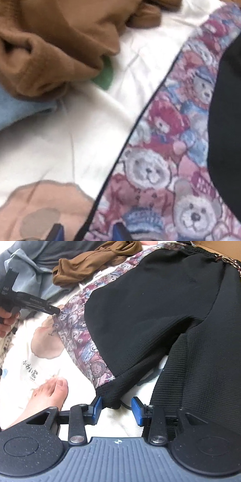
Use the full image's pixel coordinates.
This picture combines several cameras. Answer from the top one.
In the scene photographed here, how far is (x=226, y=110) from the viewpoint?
0.243 meters

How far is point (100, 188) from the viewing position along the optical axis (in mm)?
168

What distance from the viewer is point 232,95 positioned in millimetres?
260

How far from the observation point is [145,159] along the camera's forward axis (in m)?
0.181

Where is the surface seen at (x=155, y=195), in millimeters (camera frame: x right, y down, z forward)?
(27, 54, 169)

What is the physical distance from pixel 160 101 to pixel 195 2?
261 millimetres

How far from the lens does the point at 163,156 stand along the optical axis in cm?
18.9

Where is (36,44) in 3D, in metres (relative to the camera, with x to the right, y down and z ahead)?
(-0.045, -0.044, 0.126)

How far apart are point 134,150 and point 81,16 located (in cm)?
13.3

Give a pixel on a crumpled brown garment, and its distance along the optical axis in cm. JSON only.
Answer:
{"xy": [50, 35], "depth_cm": 16.6}

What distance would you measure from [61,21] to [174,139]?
5.06 inches

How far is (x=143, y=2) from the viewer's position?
294 millimetres

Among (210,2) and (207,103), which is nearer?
(207,103)

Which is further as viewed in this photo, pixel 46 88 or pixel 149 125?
pixel 149 125

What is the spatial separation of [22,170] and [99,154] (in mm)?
63

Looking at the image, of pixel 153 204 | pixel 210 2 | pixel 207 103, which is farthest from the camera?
pixel 210 2

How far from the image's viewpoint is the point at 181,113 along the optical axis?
218mm

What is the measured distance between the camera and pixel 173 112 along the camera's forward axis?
8.47 inches
